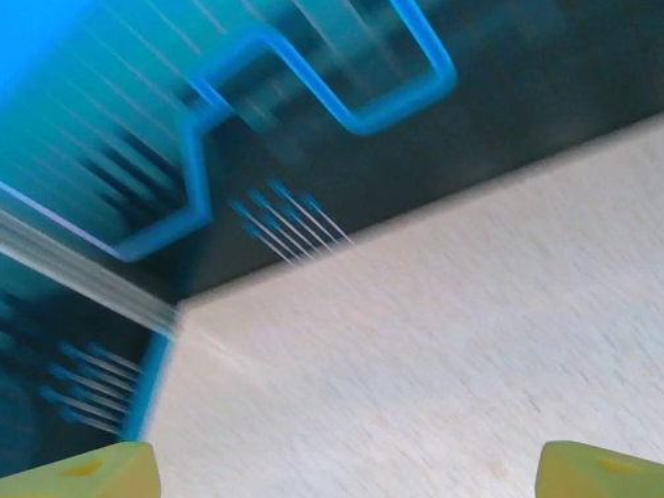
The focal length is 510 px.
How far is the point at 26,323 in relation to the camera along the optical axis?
0.776 meters

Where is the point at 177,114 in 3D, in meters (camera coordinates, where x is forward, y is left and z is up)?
(0.581, 0.172, 0.149)

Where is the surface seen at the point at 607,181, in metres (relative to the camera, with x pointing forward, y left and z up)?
(0.497, -0.268, 0.066)

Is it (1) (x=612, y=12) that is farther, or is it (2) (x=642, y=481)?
(1) (x=612, y=12)

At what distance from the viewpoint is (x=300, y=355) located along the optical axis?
25.40 inches

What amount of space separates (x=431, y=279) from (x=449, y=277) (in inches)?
0.90

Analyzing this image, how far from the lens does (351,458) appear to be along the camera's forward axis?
511mm

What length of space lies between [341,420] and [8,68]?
20.55 inches

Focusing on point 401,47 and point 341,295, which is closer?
point 401,47

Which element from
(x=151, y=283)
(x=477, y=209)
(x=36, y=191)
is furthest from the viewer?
(x=151, y=283)

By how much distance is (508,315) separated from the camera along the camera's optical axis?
0.486m

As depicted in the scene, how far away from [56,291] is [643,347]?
2.670 ft

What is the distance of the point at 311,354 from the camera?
63.4 centimetres

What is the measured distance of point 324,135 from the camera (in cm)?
57.4

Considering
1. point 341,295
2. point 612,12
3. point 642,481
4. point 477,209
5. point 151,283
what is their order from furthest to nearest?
point 151,283 → point 341,295 → point 477,209 → point 612,12 → point 642,481

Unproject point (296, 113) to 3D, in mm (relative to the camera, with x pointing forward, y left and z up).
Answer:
(555, 38, 144)

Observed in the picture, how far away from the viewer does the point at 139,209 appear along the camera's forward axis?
724 mm

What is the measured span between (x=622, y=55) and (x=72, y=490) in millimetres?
523

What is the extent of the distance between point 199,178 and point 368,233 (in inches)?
9.05

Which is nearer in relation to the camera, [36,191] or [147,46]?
[147,46]

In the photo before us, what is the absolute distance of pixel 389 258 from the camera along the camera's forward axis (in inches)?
25.12

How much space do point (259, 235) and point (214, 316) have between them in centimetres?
18.9

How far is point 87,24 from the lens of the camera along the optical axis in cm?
50.7
